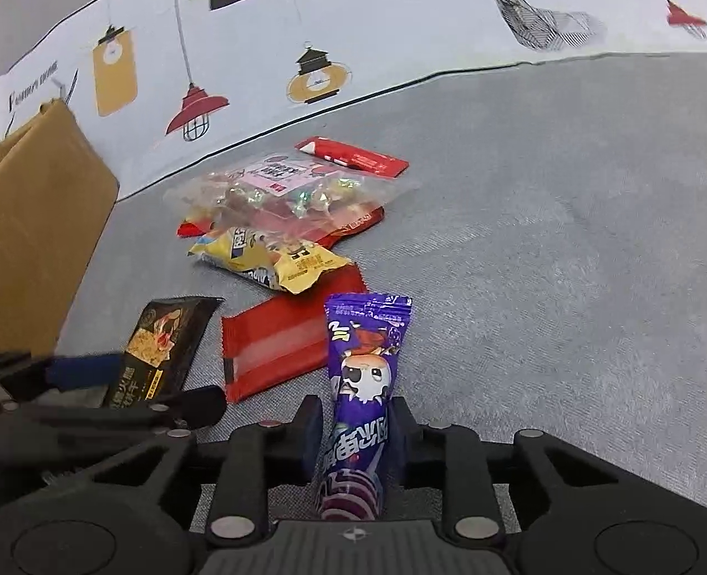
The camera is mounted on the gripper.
how about the purple snack packet near (361, 381), is it farther than 31 cm from the camera
A) Yes
B) No
Answer:
B
Tell me the distance between the camera and the black packet near (159, 348).
A) 30 cm
B) 43 cm
C) 20 cm
D) 63 cm
Answer:
C
Give me the range from the camera to the spot at (26, 261).
A) 25 cm
B) 12 cm
C) 3 cm
D) 6 cm
Answer:
A
depth check: the spot at (535, 311) beyond the spot at (202, 302)?
A) Yes
B) No
Answer:
B
Is the spot at (253, 218) or is the spot at (390, 292) the farther one from the camera?
A) the spot at (253, 218)
B) the spot at (390, 292)
Answer:
A
Calculate the distance from the spot at (26, 261) to the black packet near (159, 348).
A) 17 cm
B) 11 cm
C) 8 cm
D) 25 cm
Answer:
A
Q: distance between the spot at (535, 311) and the spot at (382, 366)?
A) 12 cm
B) 6 cm
C) 8 cm
D) 16 cm
Answer:
C
